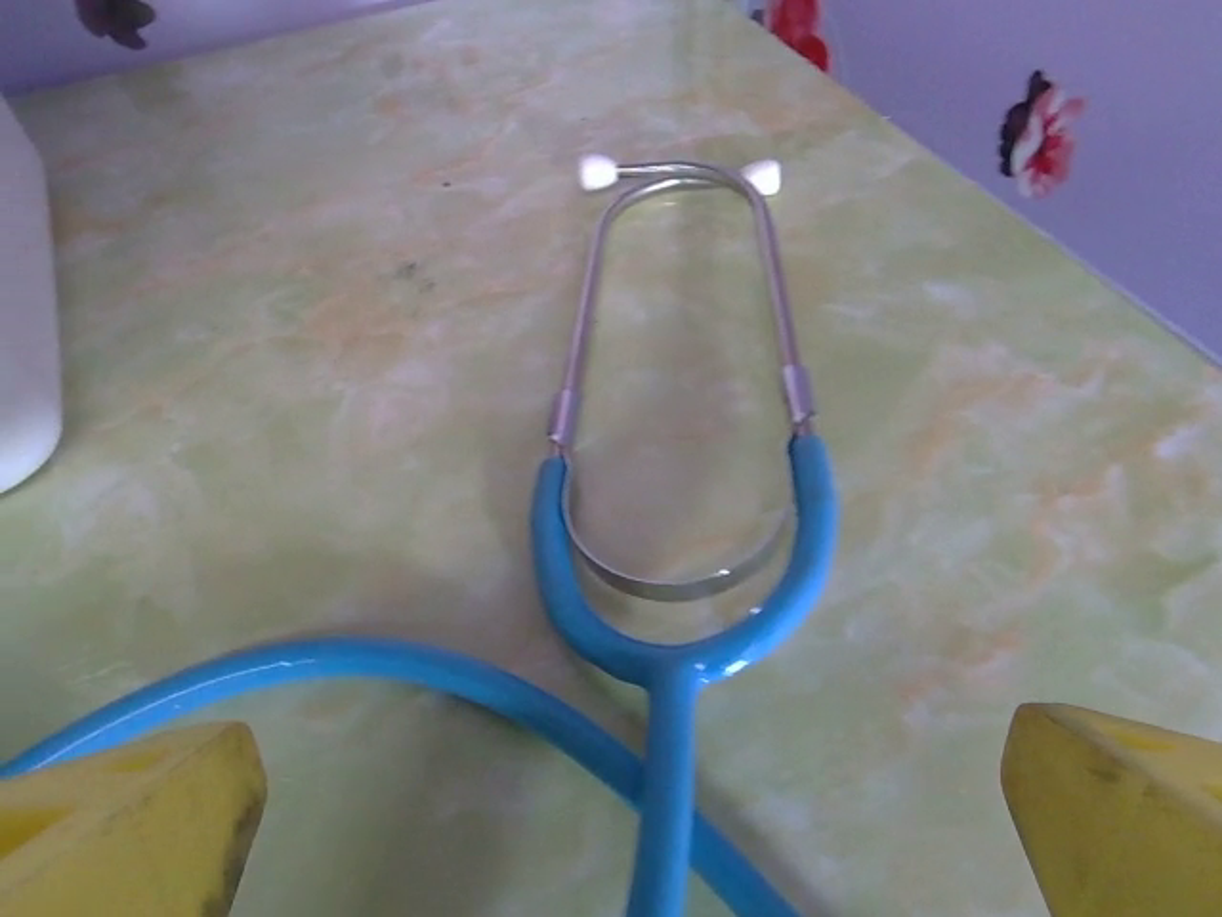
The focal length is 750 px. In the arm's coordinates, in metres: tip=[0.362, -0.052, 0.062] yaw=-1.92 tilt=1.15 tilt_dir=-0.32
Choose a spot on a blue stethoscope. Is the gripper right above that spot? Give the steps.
Blue stethoscope: pixel (669, 736)
Spot straight below the gripper: (646, 831)
Error right in the image ≈ 0.005 m
Error up in the image ≈ 0.017 m
Image right, in the arm's axes = (cos(yaw), sin(yaw)) = (cos(-1.92), sin(-1.92)) = (-0.342, -0.940)
Image up, in the arm's axes = (-sin(yaw), cos(yaw)) = (0.940, -0.342)
Move = error right * image right + error up * image up = 0.005 * (-0.342, -0.940) + 0.017 * (0.940, -0.342) = (0.014, -0.011) m
Target = tip + move = (0.362, -0.052) + (0.014, -0.011) = (0.376, -0.063) m
Length of the move = sqrt(0.014^2 + (-0.011)^2) = 0.018 m
Lined up (within 0.02 m)? 0.018 < 0.02, so yes
